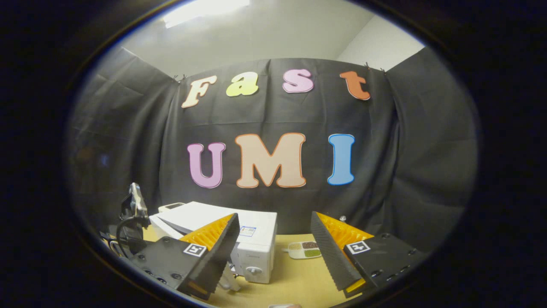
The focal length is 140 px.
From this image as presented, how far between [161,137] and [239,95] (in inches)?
27.91

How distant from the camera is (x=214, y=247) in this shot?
7.1cm

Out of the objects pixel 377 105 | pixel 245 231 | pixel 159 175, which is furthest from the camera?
pixel 159 175

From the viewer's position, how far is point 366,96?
651mm

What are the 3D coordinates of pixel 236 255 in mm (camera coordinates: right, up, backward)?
(-105, -307, -274)

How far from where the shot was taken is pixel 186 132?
0.771m

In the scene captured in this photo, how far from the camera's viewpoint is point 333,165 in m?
0.670

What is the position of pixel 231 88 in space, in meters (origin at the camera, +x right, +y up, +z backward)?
(-0.286, 0.514, -0.781)

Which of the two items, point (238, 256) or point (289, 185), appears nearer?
point (238, 256)

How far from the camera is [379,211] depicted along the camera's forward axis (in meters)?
0.633

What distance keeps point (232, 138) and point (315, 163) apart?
0.473 meters

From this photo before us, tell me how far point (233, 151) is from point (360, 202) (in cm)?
80.0

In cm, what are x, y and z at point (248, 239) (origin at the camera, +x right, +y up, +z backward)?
(-6.8, -24.5, -29.5)

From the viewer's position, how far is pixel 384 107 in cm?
61.0

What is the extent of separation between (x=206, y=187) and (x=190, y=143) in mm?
330

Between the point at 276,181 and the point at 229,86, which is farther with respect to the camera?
the point at 229,86

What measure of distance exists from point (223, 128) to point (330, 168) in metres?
0.651

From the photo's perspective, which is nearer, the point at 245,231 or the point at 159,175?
the point at 245,231

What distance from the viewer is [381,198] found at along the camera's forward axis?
62.8 cm

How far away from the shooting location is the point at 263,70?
777mm

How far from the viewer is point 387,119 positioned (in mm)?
602

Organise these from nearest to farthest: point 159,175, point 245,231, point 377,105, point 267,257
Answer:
point 267,257, point 245,231, point 377,105, point 159,175

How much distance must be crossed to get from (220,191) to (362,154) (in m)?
0.837
